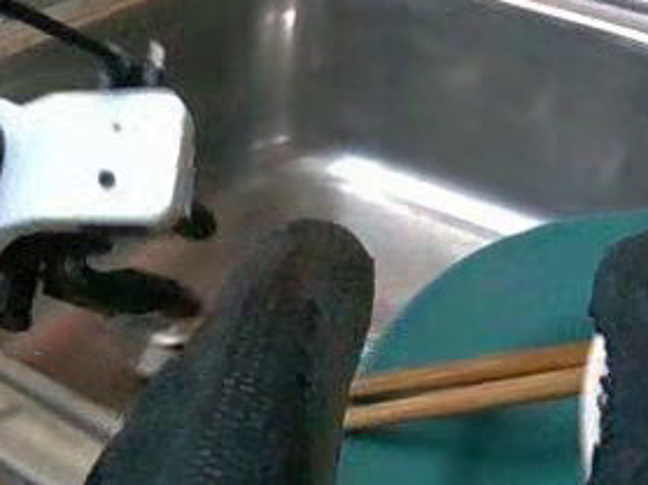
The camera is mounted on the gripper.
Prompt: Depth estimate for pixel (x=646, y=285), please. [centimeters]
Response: 8.8 centimeters

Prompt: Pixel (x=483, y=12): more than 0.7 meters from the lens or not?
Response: no

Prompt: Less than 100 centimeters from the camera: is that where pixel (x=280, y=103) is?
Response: yes

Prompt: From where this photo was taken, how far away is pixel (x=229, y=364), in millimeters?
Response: 73 millimeters

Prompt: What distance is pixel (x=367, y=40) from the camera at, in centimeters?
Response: 59.0 centimeters

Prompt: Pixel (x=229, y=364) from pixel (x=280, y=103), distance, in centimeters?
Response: 55.0 centimeters

